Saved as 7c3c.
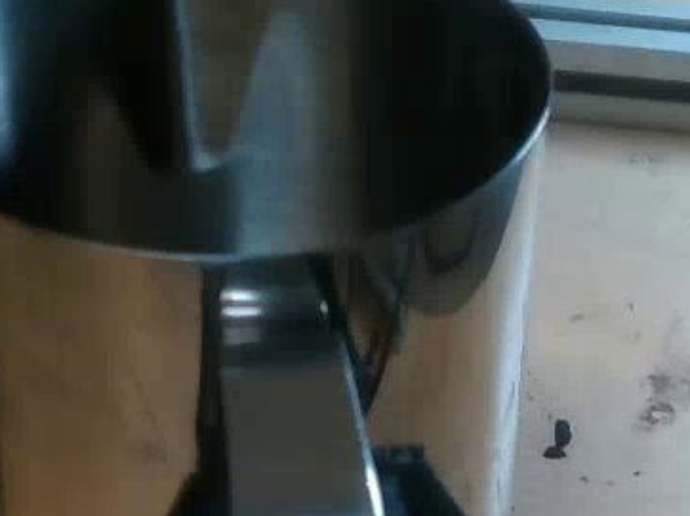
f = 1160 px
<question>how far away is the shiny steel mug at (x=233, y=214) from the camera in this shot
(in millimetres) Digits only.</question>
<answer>198</answer>
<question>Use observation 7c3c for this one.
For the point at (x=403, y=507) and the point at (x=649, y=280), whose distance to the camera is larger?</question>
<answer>point at (x=649, y=280)</answer>
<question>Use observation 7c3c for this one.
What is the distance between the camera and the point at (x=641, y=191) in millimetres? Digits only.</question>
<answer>371</answer>
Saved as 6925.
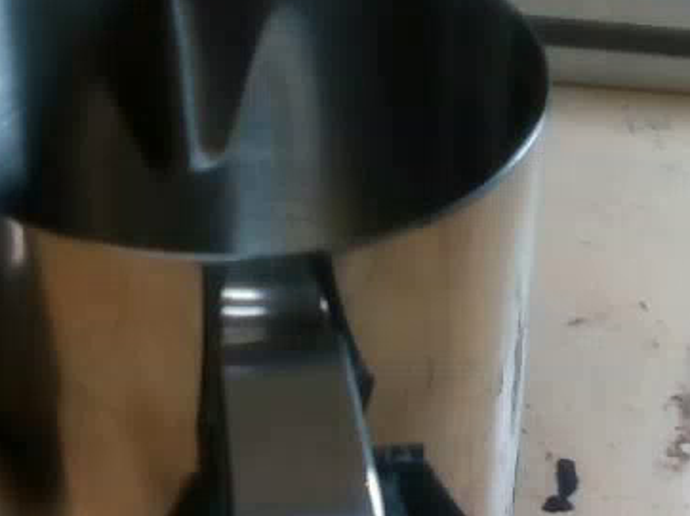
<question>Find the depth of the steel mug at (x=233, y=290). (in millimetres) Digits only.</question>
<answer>116</answer>
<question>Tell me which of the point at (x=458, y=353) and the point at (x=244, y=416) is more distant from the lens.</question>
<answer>point at (x=458, y=353)</answer>
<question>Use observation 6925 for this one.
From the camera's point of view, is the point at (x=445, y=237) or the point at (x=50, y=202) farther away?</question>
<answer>point at (x=50, y=202)</answer>
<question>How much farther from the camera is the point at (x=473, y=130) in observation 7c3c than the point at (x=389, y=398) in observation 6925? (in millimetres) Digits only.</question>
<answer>40</answer>
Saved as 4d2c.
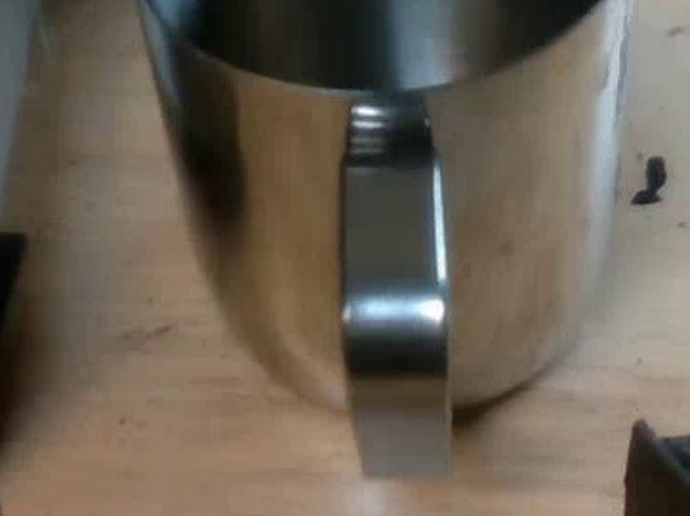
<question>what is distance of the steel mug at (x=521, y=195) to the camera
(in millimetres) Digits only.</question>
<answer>171</answer>
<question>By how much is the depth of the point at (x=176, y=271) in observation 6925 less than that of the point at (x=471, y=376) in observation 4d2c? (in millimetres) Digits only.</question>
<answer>90</answer>
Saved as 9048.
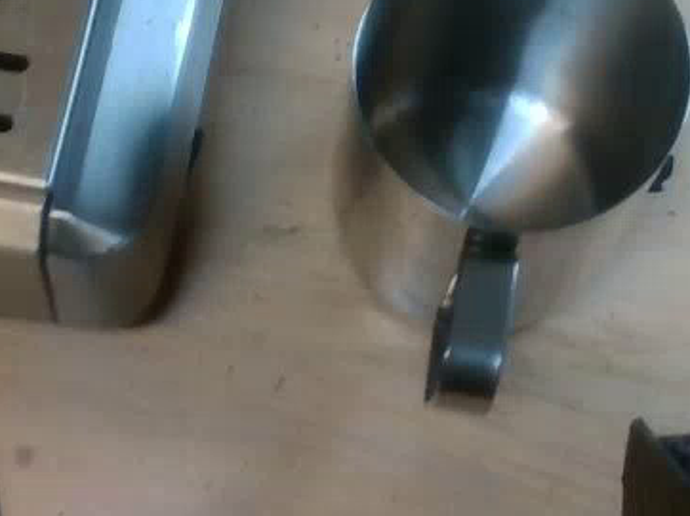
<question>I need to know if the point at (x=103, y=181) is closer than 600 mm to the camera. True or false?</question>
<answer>True.</answer>
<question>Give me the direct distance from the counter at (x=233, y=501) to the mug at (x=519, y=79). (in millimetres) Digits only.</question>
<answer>134</answer>
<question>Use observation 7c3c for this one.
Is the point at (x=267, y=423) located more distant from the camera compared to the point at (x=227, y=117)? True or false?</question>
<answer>False.</answer>
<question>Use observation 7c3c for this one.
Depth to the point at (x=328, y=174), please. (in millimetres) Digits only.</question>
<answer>195</answer>
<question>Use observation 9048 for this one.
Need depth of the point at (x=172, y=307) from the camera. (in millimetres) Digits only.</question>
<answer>330</answer>
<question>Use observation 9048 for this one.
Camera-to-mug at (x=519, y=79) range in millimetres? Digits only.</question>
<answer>295</answer>
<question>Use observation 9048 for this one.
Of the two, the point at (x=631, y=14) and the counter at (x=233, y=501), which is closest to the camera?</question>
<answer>point at (x=631, y=14)</answer>
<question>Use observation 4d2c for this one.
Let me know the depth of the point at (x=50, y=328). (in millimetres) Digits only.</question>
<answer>240</answer>
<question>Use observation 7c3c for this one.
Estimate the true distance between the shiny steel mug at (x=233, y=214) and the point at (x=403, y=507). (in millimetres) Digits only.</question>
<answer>109</answer>
